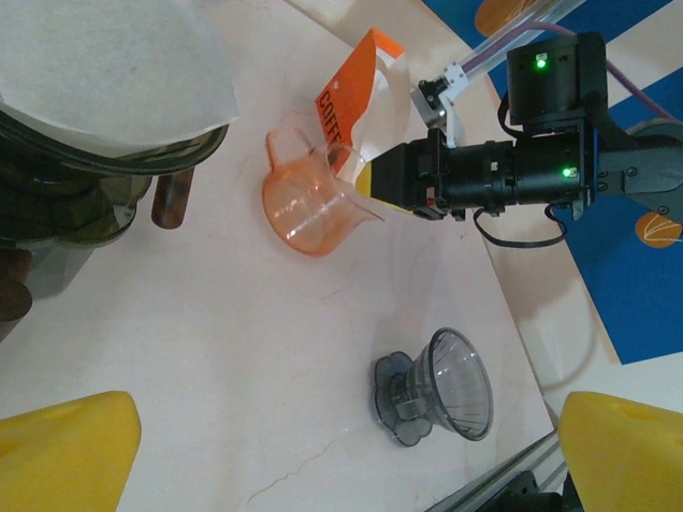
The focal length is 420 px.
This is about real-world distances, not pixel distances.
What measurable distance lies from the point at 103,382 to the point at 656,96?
883 millimetres

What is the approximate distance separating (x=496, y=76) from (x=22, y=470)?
100.3 centimetres

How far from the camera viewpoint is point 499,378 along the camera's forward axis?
0.638 metres

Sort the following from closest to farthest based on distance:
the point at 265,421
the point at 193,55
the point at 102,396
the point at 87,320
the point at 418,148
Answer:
the point at 102,396 → the point at 193,55 → the point at 87,320 → the point at 265,421 → the point at 418,148

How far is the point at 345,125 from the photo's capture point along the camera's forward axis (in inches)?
20.62

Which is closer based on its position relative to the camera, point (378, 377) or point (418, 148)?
point (418, 148)

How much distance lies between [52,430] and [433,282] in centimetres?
56.9

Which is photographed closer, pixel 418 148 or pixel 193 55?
pixel 193 55

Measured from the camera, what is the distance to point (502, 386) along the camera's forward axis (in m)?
0.633

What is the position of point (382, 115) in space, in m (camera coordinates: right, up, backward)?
(0.050, 0.169, -0.508)

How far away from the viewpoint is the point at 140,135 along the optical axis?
136 mm

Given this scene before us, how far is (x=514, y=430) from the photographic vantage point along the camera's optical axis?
1.992 ft

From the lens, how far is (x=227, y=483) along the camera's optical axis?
0.944 ft

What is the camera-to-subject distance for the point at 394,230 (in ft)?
1.946

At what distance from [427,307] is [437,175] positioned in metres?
0.261

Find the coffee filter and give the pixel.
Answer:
[95, 63]

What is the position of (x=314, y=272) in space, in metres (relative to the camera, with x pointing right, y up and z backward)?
(-0.028, -0.017, -0.439)

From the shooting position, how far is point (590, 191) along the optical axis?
324 millimetres
